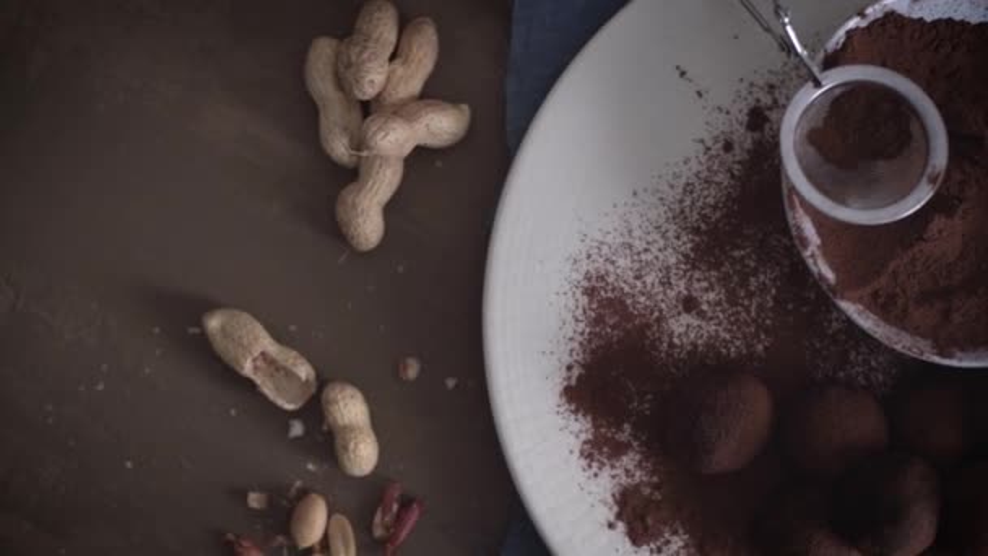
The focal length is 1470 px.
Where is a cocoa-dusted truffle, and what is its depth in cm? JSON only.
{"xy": [719, 421], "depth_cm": 39.4}
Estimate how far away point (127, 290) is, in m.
0.440
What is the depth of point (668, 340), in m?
0.418
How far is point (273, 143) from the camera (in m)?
0.439
